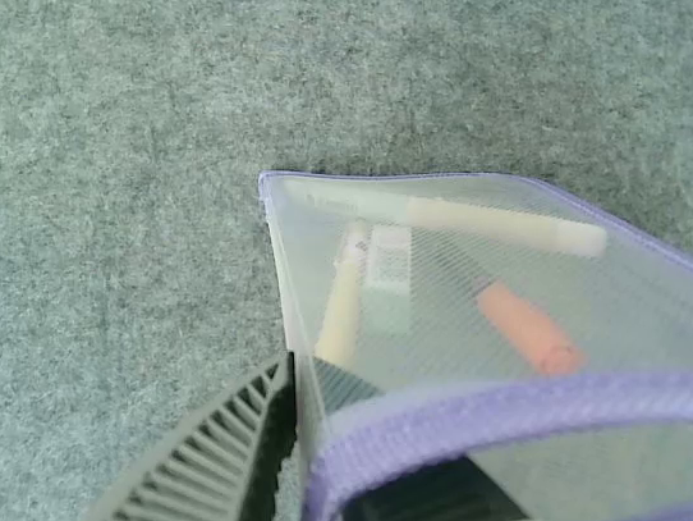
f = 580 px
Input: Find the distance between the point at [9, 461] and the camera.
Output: 262 mm
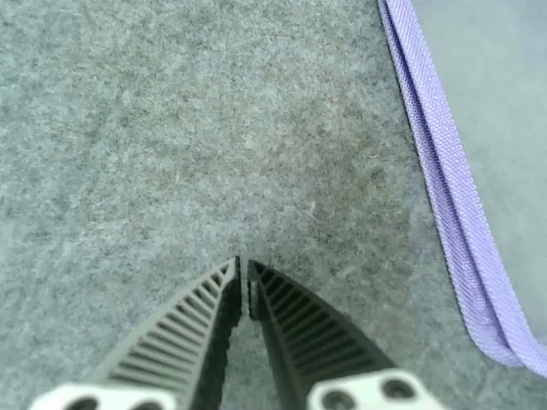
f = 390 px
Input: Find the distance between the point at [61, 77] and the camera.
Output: 154 mm
